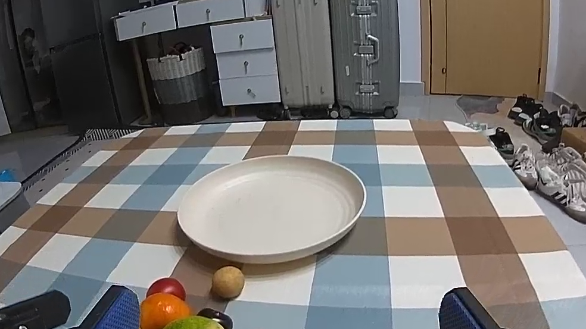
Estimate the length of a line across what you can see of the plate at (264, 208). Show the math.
Physical span ≈ 18.2 cm
Edge pixels: (178, 209), (362, 209)
Span in the image = 362 − 178 = 184 px
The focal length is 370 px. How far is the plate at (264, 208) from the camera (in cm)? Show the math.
Depth = focal length × physical span / span in the image = 370 × 18.2 / 184 = 36.6 cm
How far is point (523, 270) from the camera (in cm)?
26.1
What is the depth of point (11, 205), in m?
0.69
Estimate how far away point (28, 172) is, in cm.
190.8
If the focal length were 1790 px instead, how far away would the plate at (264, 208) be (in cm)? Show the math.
Depth = focal length × physical span / span in the image = 1790 × 18.2 / 184 = 177.1 cm
